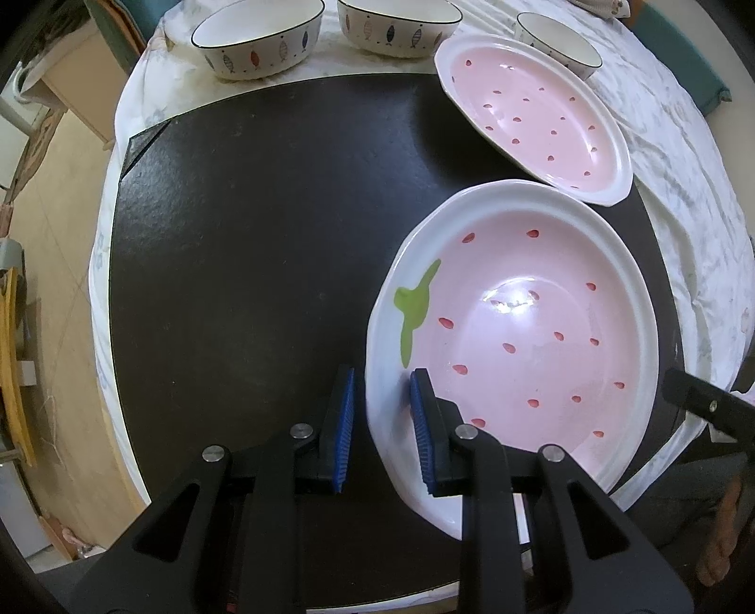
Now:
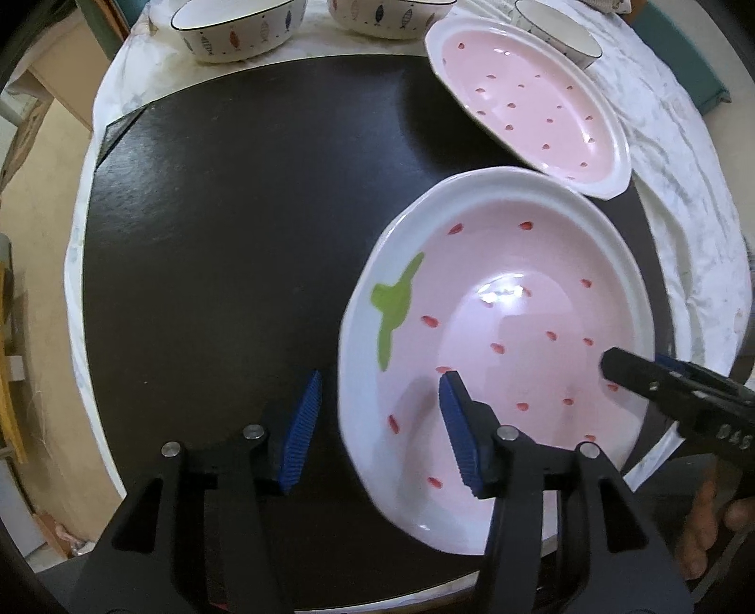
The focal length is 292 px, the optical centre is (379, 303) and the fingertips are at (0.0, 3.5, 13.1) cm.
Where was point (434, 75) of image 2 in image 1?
[444, 93]
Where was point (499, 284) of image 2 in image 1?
[509, 287]
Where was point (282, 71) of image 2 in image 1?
[300, 89]
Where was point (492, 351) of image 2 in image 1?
[504, 350]
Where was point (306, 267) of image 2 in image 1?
[330, 274]
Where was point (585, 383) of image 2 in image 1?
[593, 381]
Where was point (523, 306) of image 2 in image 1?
[532, 308]
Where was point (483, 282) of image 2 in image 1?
[494, 286]
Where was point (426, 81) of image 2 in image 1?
[436, 98]
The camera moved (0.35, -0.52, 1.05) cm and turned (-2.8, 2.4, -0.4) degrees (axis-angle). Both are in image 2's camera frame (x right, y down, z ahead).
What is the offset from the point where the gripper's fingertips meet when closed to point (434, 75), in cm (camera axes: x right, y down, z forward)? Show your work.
Match in image 1: (444, 93)
Lens distortion: too large to triangulate
Depth ≈ 16.6 cm
Right of the camera ≈ 4.1 cm
Down from the camera ≈ -17.0 cm
From the fingertips = (right, down, depth) − fingertips = (4.1, -17.0, 16.6) − (0.0, 3.5, 13.1) = (4.1, -20.5, 3.5) cm
Between the fingers? no
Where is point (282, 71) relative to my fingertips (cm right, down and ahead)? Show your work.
Match in image 1: (300, 89)
Lens distortion: too large to triangulate
Depth ≈ 14.8 cm
Right of the camera ≈ -6.9 cm
Down from the camera ≈ -16.4 cm
From the fingertips = (right, down, depth) − fingertips = (-6.9, -16.4, 14.8) − (0.0, 3.5, 13.1) = (-6.9, -19.9, 1.7) cm
Between the fingers? no
